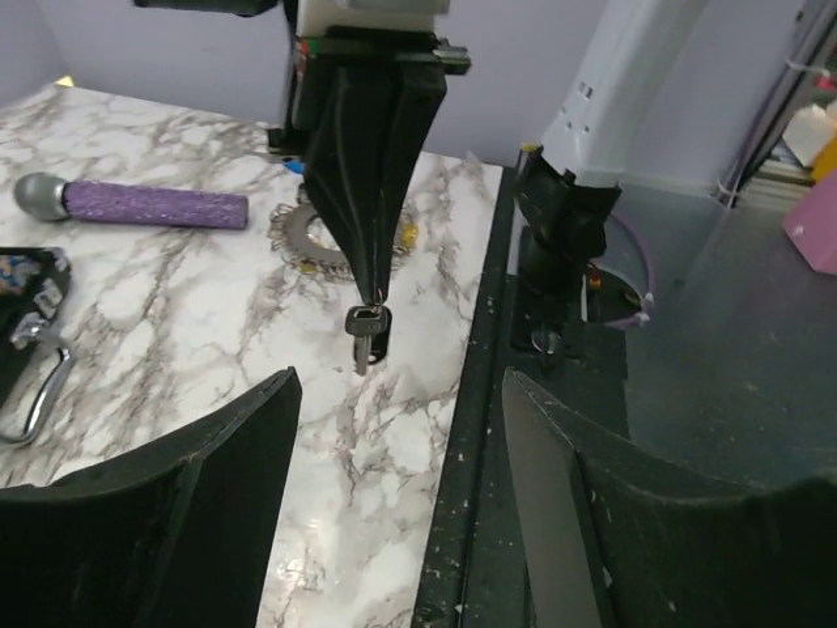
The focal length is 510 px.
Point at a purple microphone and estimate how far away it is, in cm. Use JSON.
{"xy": [47, 196], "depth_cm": 53.4}
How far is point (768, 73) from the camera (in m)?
0.620
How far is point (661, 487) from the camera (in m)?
0.069
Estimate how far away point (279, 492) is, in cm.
13.0
